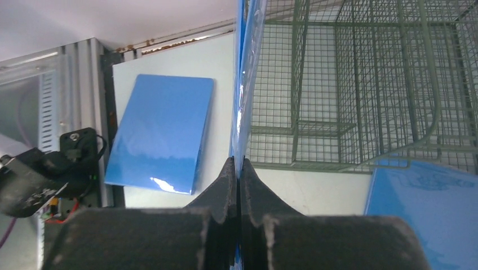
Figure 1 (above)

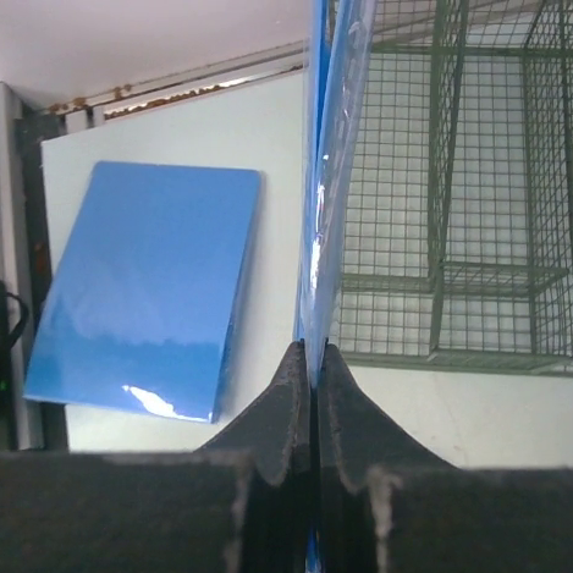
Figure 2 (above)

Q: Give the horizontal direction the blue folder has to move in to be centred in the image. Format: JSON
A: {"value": "right"}
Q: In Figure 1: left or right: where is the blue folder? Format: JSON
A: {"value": "left"}
